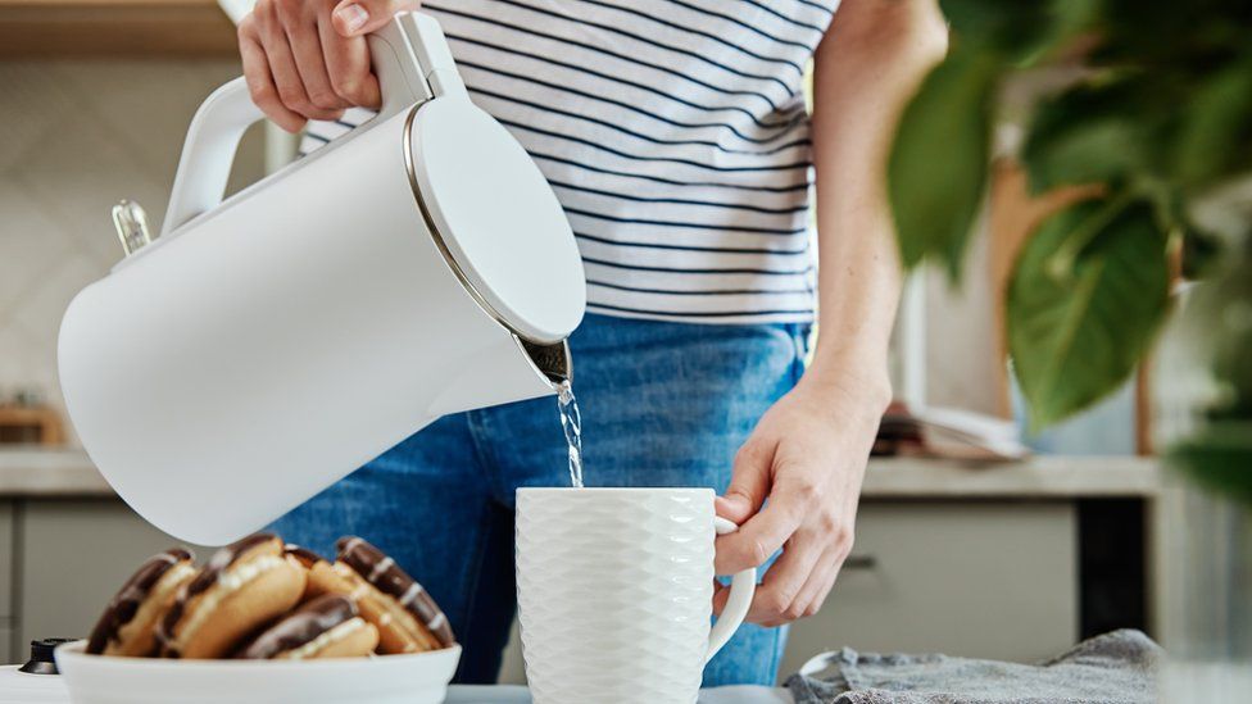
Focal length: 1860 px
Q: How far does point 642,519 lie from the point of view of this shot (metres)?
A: 0.771 metres.
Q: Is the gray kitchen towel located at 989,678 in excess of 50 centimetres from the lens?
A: Yes.
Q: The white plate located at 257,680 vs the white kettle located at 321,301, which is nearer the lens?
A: The white plate.
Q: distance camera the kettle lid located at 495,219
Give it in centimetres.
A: 85.2 centimetres.
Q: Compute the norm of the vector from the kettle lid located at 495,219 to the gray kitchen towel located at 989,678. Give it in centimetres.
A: 32.4 centimetres.
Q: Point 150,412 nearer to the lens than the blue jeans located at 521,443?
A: Yes.
